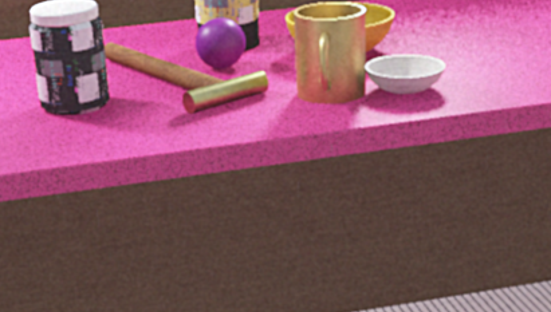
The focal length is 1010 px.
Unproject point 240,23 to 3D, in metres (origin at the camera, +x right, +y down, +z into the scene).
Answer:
(-0.048, -0.184, 1.393)

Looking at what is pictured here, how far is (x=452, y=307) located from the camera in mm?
2031

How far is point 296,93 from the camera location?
3.993 feet

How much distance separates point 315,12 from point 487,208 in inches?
36.21

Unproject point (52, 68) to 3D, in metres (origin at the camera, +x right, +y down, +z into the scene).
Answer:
(-0.259, -0.102, 1.160)

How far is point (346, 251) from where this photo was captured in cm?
197.0

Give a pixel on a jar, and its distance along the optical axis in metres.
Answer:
[70, 56], 1.154 metres

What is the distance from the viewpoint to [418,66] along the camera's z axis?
1.248 meters

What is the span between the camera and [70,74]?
116.1 cm

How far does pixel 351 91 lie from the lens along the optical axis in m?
1.184

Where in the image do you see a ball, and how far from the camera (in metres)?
(220, 43), 1.295 metres

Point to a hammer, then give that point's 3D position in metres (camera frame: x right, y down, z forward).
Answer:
(188,79), at (-0.107, -0.094, 1.235)

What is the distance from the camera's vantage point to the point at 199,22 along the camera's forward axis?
141.2cm

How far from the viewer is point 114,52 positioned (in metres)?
1.364

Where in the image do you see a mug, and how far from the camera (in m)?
(330, 52), 1.159 m
